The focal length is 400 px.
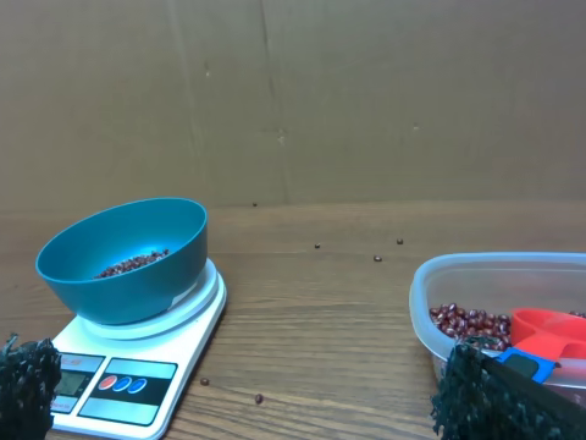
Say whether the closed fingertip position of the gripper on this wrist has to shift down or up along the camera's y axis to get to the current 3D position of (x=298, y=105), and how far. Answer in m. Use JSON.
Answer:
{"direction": "up", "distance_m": 0.201}

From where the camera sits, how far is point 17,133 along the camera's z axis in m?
0.710

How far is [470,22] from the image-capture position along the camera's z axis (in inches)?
19.54

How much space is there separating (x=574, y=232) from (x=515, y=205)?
8.7cm

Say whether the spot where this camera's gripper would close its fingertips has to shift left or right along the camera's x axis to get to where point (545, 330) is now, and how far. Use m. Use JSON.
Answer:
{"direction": "right", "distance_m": 0.164}

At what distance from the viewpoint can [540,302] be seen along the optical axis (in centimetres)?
33.0

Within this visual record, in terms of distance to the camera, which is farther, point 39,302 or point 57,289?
point 39,302

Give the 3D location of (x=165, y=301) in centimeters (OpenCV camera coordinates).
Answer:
(-11.6, 7.3, 34.9)

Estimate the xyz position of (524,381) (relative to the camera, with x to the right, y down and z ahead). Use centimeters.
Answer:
(4.3, 3.0, 7.8)

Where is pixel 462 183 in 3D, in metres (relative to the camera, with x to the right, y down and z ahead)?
(0.236, -0.051, 0.582)

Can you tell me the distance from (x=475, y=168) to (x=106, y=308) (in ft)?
1.634

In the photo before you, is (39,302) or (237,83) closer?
(39,302)

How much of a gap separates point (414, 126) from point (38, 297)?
1.805 ft

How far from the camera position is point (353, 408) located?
0.983ft

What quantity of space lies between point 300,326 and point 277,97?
0.345 meters

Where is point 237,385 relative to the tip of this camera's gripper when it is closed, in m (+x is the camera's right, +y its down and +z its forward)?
(-0.037, 0.103, 0.233)

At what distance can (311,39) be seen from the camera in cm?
53.7

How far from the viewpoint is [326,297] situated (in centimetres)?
42.4

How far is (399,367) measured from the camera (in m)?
0.331

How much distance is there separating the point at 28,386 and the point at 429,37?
554mm

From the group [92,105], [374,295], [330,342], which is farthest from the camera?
[92,105]

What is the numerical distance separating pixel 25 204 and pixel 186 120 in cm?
44.4

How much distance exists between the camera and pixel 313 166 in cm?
61.7

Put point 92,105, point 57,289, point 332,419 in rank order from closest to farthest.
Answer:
1. point 332,419
2. point 57,289
3. point 92,105

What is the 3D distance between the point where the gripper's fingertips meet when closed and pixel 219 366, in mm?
277

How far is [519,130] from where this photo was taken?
21.15 inches
